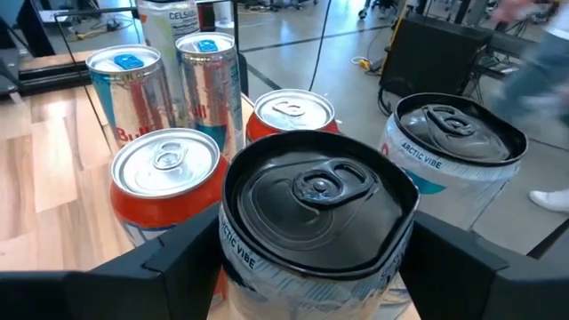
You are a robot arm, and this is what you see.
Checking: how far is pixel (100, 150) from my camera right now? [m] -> 0.4m
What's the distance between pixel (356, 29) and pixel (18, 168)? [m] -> 3.9m
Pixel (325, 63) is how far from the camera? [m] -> 2.8m
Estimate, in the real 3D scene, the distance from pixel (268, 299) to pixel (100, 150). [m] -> 0.4m
